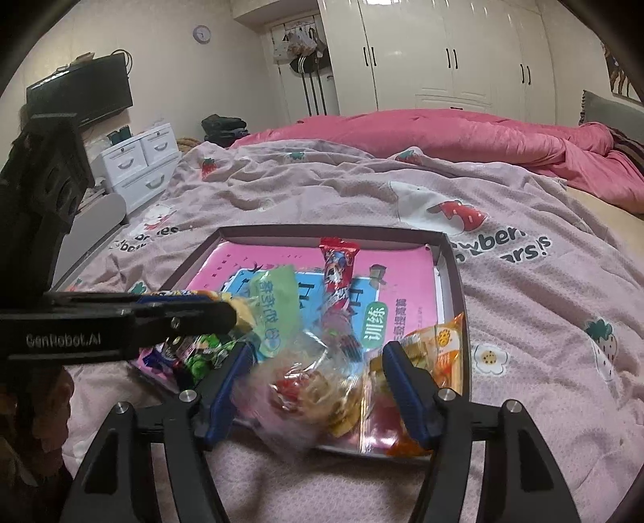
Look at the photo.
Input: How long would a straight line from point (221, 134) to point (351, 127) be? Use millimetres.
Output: Close to 1653 mm.
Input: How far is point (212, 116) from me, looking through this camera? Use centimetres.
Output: Estimated at 173 cm.
